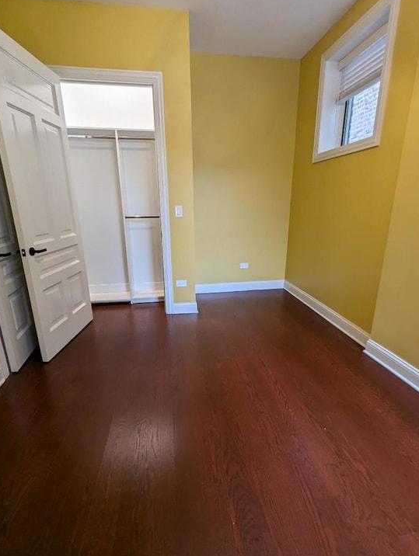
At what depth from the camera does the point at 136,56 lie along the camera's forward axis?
2512 millimetres

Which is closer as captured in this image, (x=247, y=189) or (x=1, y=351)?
(x=1, y=351)

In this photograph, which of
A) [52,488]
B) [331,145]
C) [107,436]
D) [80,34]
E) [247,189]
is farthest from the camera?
[247,189]

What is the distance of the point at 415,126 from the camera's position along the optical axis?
1.82 meters

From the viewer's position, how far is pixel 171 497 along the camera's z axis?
3.96 feet

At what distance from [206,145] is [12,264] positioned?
97.9 inches

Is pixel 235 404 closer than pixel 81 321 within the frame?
Yes

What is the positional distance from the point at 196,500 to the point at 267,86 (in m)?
4.04

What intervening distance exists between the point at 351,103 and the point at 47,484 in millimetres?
3885

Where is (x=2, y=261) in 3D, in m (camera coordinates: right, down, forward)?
(-1.53, -0.12, 2.04)

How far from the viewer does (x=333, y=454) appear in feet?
4.61

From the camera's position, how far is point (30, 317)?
239cm

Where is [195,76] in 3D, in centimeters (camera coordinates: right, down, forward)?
(-16, -234, 320)

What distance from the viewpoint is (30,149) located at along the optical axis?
2078mm

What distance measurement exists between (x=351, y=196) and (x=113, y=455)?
2747 millimetres

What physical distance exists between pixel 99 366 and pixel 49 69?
2486 mm

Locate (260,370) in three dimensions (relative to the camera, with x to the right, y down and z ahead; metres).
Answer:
(0.40, 0.73, 2.13)

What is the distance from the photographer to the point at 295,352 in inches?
93.2

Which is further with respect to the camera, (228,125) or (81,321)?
(228,125)

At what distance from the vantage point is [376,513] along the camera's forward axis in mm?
1132

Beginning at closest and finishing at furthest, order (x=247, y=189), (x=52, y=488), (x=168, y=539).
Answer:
(x=168, y=539), (x=52, y=488), (x=247, y=189)

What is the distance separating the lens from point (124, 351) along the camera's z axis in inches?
95.2

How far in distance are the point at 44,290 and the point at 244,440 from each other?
6.09 ft
